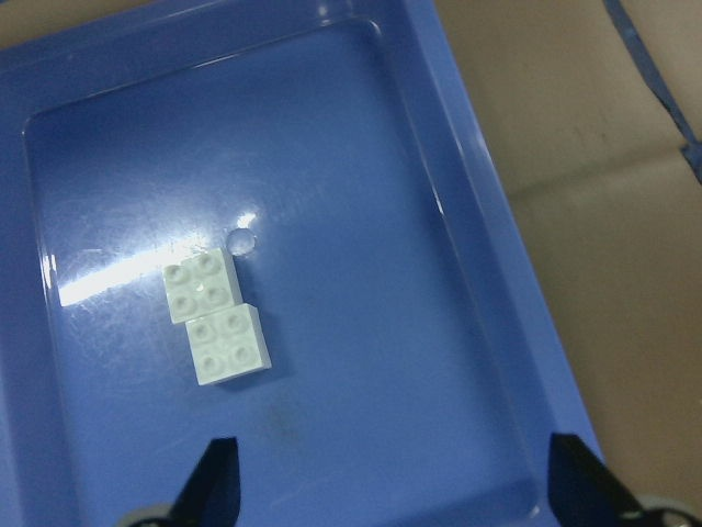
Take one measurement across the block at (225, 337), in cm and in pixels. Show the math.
Physical size ≈ 3.2 cm
Edge pixels: (218, 311), (235, 376)
Size in pixels = √((235 − 218)² + (376 − 311)²) = 67 px
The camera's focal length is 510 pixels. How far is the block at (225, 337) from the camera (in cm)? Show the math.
Depth = focal length × physical size / size in pixels = 510 × 3.2 / 67 = 24.4 cm
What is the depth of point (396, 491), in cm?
24.2
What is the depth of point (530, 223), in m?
0.267
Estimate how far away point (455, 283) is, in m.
0.261
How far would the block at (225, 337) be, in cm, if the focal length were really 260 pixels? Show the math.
Depth = focal length × physical size / size in pixels = 260 × 3.2 / 67 = 12.4 cm
